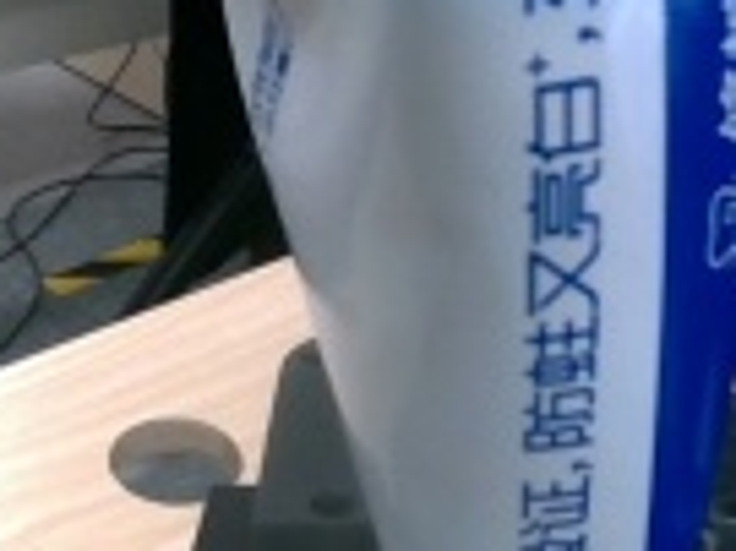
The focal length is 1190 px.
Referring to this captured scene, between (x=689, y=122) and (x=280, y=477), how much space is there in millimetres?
39

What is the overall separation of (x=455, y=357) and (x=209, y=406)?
0.419 metres

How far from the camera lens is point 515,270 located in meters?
0.063

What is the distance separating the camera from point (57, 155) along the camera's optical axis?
6.784 feet

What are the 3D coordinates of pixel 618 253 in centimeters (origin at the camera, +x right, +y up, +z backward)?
(1.3, 0.1, -6.3)

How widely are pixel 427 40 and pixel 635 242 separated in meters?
0.015

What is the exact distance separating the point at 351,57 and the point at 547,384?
2.1 centimetres

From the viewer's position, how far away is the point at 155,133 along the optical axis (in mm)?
2203

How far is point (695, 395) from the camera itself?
0.068 meters

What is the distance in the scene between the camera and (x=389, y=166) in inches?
2.47

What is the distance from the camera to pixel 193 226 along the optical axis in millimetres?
1501

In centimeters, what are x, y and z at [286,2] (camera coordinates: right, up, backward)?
(-0.4, 1.5, -6.4)

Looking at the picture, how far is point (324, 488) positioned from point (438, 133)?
0.031 m

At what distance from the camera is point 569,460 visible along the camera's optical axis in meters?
0.068

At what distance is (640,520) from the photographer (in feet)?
0.234

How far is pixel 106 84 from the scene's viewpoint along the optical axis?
2.182 metres

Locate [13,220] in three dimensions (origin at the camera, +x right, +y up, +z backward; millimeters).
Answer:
(-569, 86, -1916)
